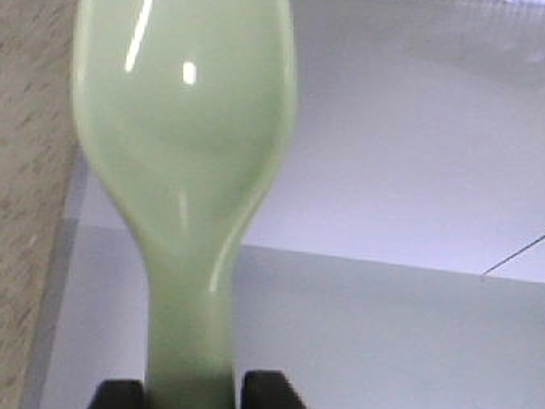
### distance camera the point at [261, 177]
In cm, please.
13.6cm

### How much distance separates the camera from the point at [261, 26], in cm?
15.0cm

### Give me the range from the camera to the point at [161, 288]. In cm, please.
12.2cm

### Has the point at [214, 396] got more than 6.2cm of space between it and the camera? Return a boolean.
True

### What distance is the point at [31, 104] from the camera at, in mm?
346mm

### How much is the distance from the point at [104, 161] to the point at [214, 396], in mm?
49mm

